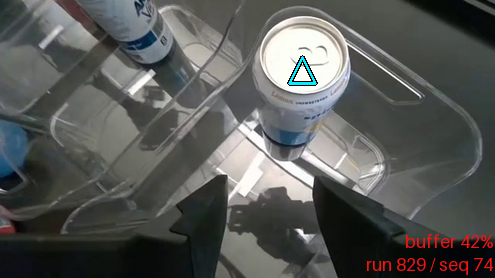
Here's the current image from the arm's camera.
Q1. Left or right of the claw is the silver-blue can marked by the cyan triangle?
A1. right

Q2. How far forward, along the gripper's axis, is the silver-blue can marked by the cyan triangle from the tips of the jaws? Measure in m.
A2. 0.067 metres

